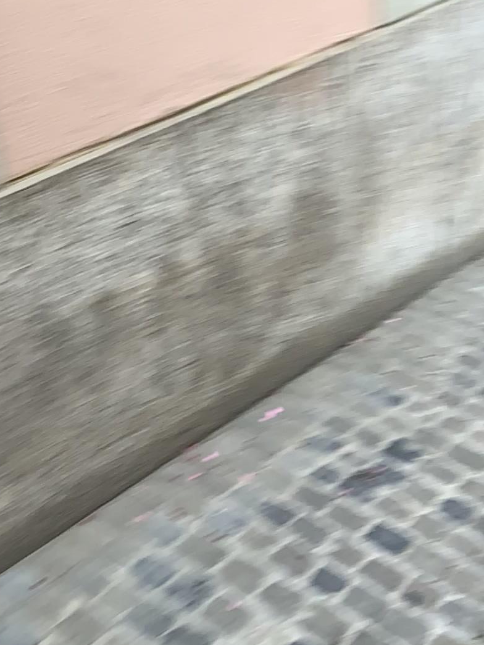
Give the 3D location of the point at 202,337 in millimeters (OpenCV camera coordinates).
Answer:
(-102, 36, 2570)

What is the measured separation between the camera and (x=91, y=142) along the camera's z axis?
206cm

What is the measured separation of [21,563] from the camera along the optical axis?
224cm

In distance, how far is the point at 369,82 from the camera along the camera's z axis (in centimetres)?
289

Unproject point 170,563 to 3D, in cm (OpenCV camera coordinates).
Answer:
(-16, 53, 224)

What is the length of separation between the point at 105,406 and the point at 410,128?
4.70ft

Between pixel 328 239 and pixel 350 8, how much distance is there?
68 centimetres

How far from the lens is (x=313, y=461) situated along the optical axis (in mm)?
2568

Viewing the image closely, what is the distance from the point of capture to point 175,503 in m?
2.43

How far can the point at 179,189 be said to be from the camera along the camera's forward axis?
2351 millimetres

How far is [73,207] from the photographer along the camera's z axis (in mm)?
2083

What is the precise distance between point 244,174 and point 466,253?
1.45m

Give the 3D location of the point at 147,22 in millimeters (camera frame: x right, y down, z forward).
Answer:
(-212, -667, 2137)

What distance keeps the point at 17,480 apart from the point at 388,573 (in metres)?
0.84

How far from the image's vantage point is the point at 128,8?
2079mm

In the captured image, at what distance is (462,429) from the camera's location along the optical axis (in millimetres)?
2719
